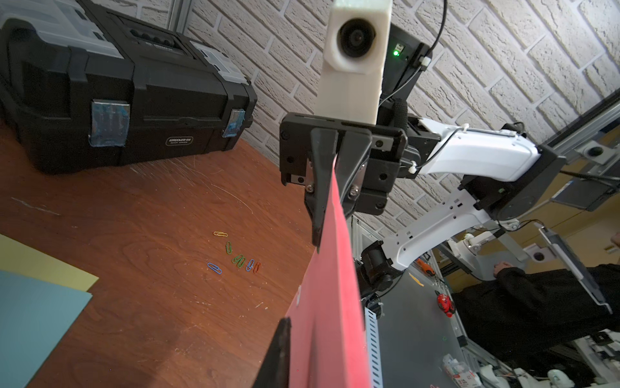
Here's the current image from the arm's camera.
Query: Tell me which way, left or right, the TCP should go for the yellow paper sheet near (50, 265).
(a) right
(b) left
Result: (b)
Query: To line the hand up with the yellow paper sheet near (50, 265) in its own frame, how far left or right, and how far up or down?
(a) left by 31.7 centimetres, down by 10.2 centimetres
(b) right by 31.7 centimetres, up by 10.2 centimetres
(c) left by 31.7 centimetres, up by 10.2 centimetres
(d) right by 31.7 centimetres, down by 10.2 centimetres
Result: (a)
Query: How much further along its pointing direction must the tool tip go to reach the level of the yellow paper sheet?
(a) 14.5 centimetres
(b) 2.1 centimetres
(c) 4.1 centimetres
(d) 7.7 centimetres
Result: (a)
